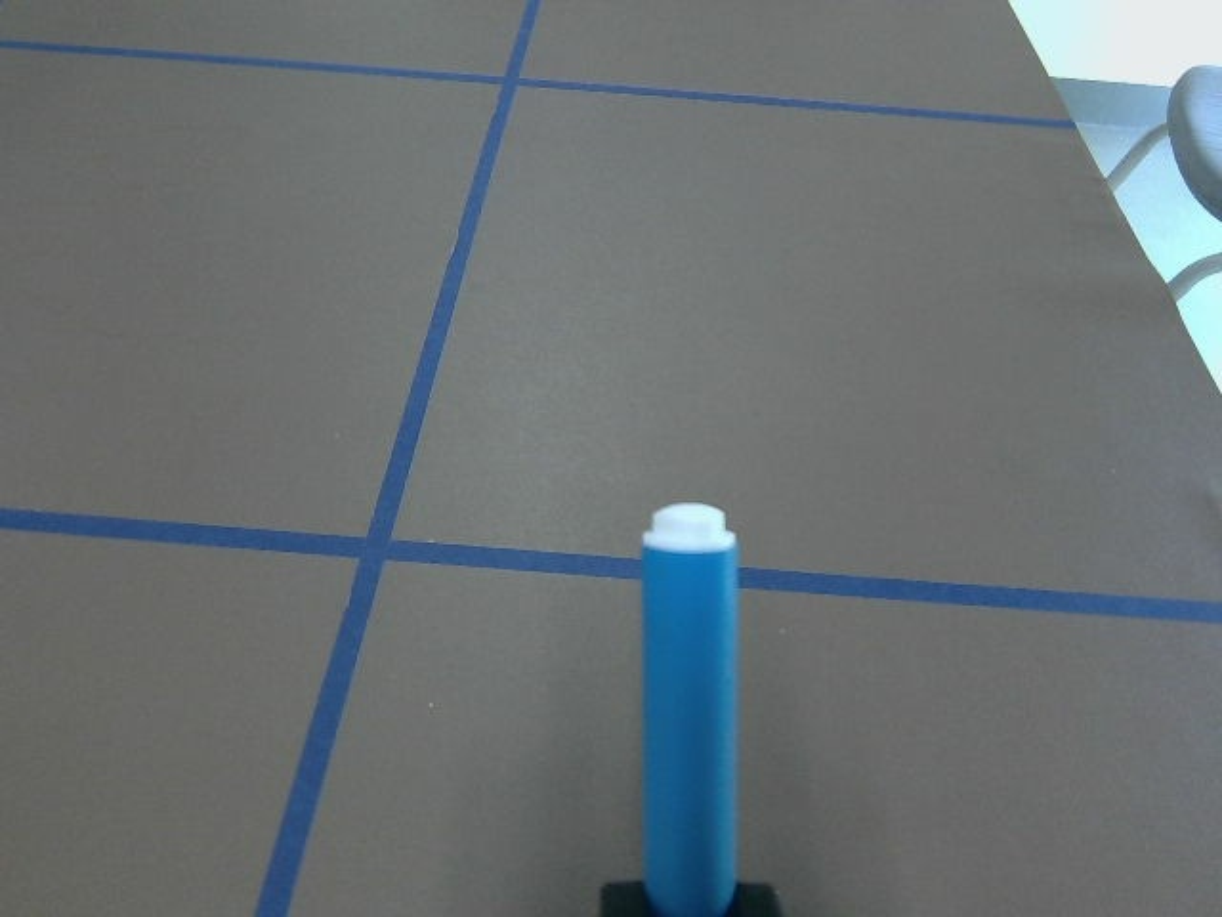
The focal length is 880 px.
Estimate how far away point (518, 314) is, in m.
0.47
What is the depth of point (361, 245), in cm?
49.7
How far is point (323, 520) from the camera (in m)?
0.38
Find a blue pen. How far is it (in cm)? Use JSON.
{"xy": [690, 562], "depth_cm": 14.7}
